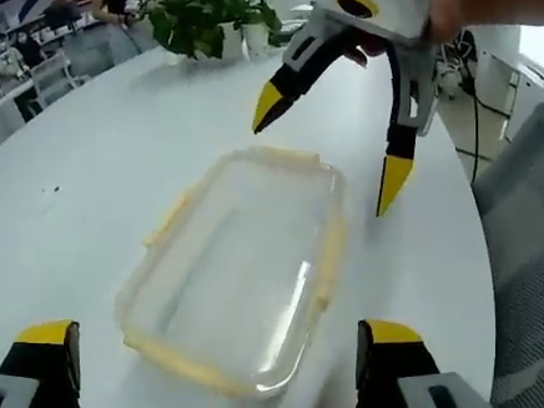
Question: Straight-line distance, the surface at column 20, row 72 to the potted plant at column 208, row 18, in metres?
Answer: Around 3.122 m, point to point.

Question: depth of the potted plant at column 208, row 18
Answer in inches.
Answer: Roughly 20.6 in.

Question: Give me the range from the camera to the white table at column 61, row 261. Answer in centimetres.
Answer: That's 21.7 cm.

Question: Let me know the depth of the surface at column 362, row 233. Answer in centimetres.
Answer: Close to 24.0 cm.

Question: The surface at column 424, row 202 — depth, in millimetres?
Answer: About 264 mm.

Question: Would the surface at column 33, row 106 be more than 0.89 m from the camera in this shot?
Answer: yes

